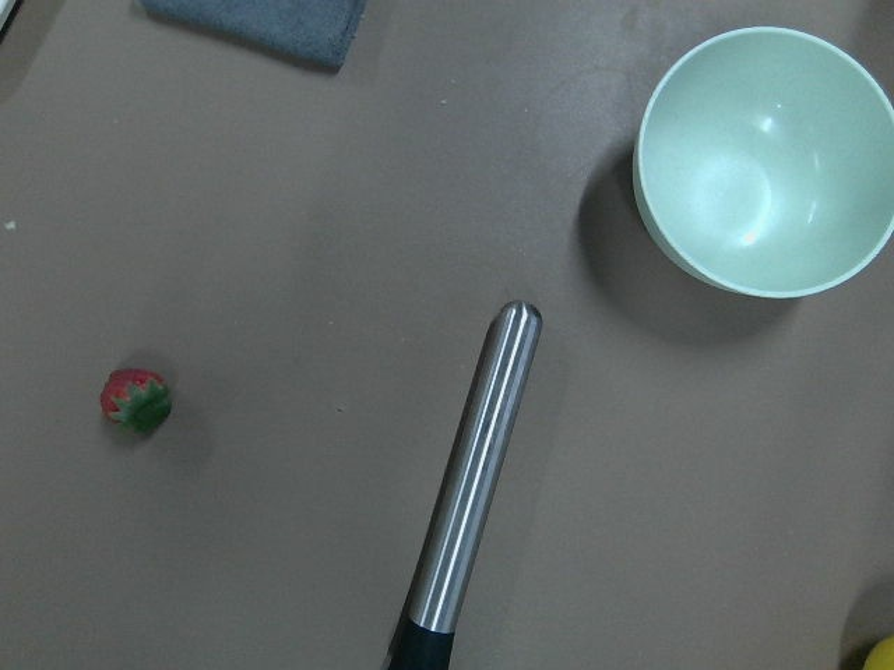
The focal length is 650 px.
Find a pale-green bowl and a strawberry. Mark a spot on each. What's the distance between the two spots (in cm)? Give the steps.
Pale-green bowl: pixel (764, 152), depth ≈ 35.5 cm
Strawberry: pixel (134, 398), depth ≈ 31.8 cm
Gap in the image plane ≈ 35.3 cm
Depth gap = 35.5 − 31.8 = 3.7 cm
Distance = √(gap in the image plane² + depth gap²) = √(35.3² + 3.7²) = 35.5 cm
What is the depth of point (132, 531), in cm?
33.9
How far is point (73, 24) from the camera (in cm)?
35.9
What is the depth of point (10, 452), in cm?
34.0
